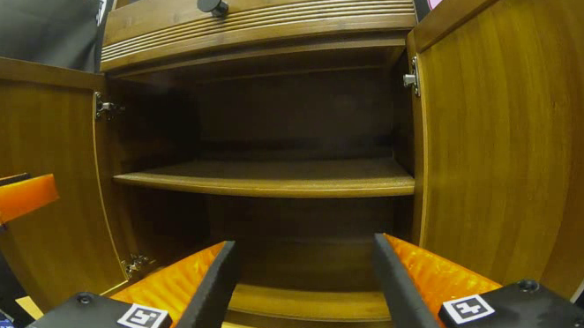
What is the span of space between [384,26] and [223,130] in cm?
61.6

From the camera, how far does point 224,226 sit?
0.87 metres

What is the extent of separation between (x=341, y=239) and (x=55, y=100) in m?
0.78

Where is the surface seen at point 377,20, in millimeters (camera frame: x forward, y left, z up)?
(320, -116, 215)

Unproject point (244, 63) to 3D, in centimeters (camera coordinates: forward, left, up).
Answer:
(45.5, 8.4, 19.5)

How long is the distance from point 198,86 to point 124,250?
0.58 metres

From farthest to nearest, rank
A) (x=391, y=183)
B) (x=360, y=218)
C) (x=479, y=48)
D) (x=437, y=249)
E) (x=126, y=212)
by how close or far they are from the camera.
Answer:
(x=360, y=218), (x=126, y=212), (x=391, y=183), (x=437, y=249), (x=479, y=48)

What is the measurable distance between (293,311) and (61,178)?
1.637 feet

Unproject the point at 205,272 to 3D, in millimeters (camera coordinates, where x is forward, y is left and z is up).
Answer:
(122, 41, -61)

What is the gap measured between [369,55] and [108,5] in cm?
136.2

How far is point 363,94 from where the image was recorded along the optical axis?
716mm

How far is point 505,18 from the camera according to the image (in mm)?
111

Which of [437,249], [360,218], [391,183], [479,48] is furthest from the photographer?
[360,218]

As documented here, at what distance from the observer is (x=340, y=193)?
38.6 centimetres

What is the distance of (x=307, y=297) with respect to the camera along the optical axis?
1.747 ft

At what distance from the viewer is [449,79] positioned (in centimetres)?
22.3

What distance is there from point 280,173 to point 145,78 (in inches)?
14.35

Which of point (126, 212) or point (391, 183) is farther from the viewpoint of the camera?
point (126, 212)

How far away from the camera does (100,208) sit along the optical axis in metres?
0.44

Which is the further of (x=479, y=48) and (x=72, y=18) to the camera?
(x=72, y=18)

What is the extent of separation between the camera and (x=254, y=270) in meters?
0.66

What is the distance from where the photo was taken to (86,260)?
390mm

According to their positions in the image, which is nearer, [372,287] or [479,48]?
[479,48]
